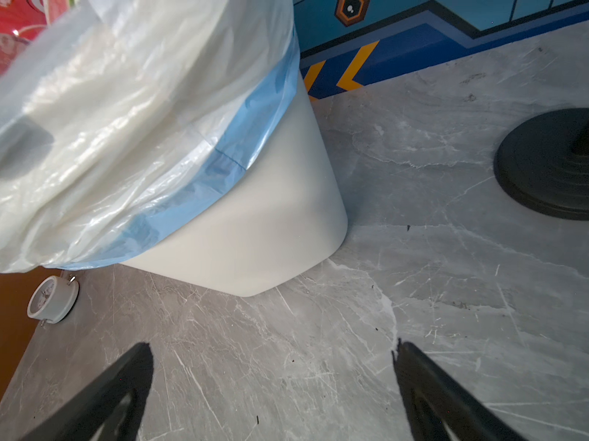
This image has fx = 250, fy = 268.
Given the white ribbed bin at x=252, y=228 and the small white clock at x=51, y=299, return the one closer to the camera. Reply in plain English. The white ribbed bin is closer.
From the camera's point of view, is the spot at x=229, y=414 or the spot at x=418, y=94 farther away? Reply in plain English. The spot at x=418, y=94, it's more distant.
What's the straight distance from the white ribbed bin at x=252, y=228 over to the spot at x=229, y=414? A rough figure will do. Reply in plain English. They're about 23 cm apart.
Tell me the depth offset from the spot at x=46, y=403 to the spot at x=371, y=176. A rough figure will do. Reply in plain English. Estimated -6 cm.
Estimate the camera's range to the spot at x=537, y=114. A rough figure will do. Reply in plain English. It's 30 cm away.
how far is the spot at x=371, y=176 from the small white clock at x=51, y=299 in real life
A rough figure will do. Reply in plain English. ~63 cm
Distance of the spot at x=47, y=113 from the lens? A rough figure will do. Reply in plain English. Maybe 7 cm.
